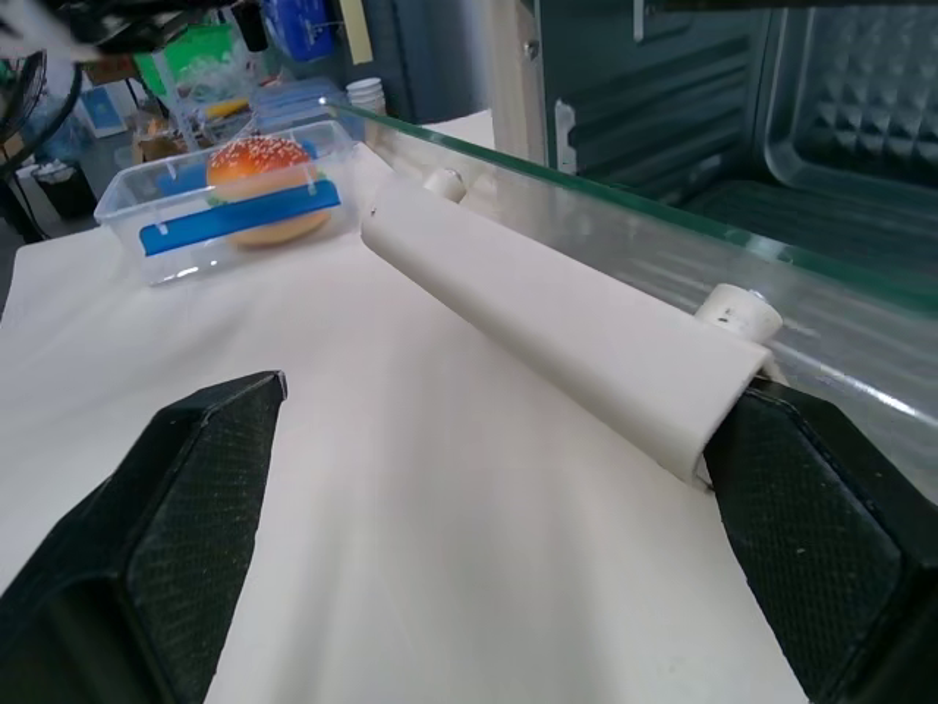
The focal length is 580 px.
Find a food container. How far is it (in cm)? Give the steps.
Position in the image: (181, 226)
Edge pixels: (116, 232), (351, 176)
Apparent size = √((351 - 116)² + (232 - 176)²) = 242 px
True size ≈ 17.7 cm
Distance = focal length · true size / apparent size = 580 · 17.7 / 242 = 42.4 cm
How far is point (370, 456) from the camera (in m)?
0.27
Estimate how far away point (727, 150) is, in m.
0.34
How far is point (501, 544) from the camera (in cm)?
21.5
